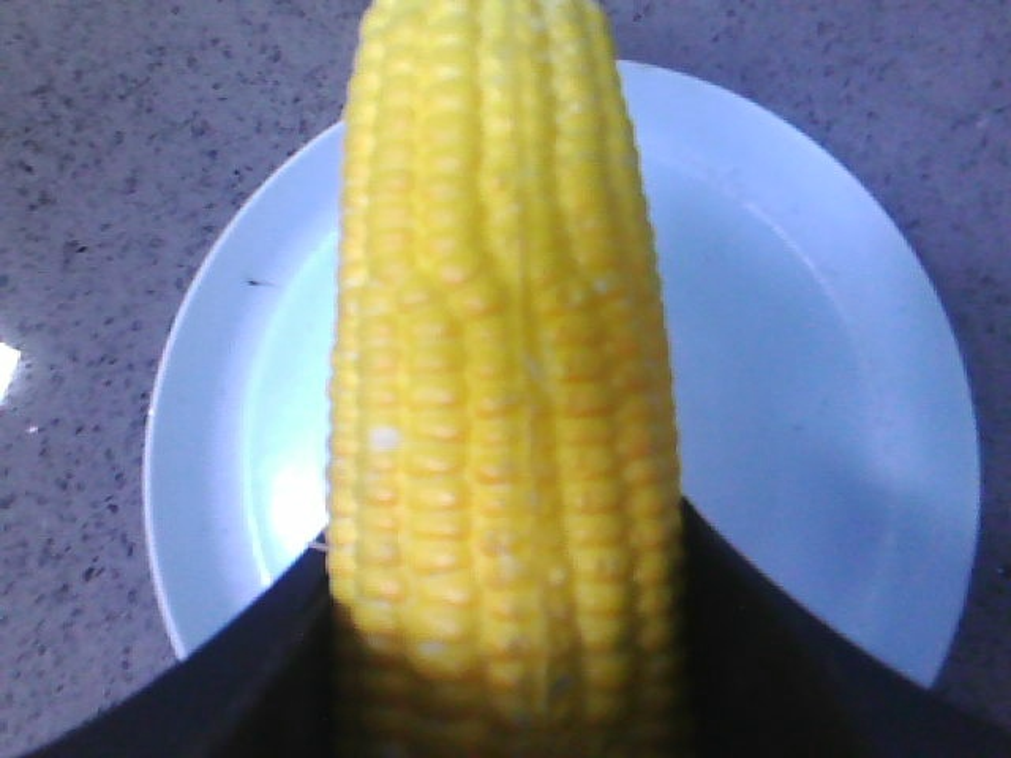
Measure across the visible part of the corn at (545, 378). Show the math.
Actual span ≈ 4.1 cm
Opposite edges: (334, 378), (672, 378)
Apparent span = 672 - 334 = 338 px
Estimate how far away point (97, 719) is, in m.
0.065
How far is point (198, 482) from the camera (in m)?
0.193
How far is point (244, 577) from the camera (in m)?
0.192
